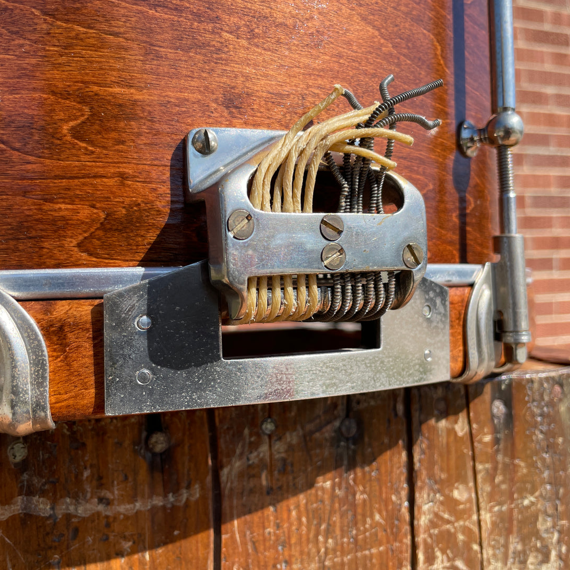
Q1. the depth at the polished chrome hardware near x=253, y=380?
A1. ~20.3 cm

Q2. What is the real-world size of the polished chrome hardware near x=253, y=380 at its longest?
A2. ~9.0 cm

